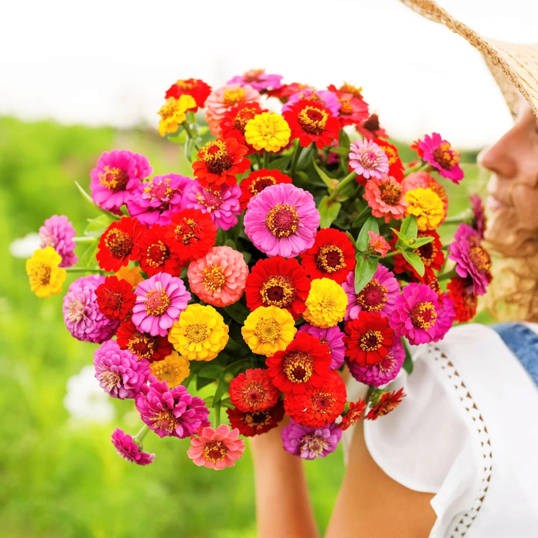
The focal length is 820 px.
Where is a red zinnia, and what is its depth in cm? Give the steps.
Position in the image: (299, 364)
Opposite edges: (273, 383), (328, 345)
Apparent size = √((328 - 273)² + (383 - 345)²) = 67 px
Real size ≈ 5.2 cm
Depth = focal length × real size / apparent size = 820 × 5.2 / 67 = 63.6 cm
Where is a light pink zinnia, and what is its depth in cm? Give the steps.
Position in the image: (218, 276)
Opposite edges: (194, 293), (243, 258)
Apparent size = √((243 - 194)² + (293 - 258)²) = 60 px
Real size ≈ 4.7 cm
Depth = focal length × real size / apparent size = 820 × 4.7 / 60 = 64.2 cm
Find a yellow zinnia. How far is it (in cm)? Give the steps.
Position in the image: (199, 333)
Opposite edges: (172, 344), (225, 323)
Apparent size = √((225 - 172)² + (344 - 323)²) = 57 px
Real size ≈ 4.4 cm
Depth = focal length × real size / apparent size = 820 × 4.4 / 57 = 63.3 cm
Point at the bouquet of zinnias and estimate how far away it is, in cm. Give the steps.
Position in the image: (264, 266)
Opposite edges: (74, 336), (479, 200)
Apparent size = √((479 - 74)² + (336 - 200)²) = 427 px
Real size ≈ 34.8 cm
Depth = focal length × real size / apparent size = 820 × 34.8 / 427 = 66.8 cm
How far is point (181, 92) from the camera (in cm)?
75.7
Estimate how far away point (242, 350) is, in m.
0.702
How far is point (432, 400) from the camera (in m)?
0.770
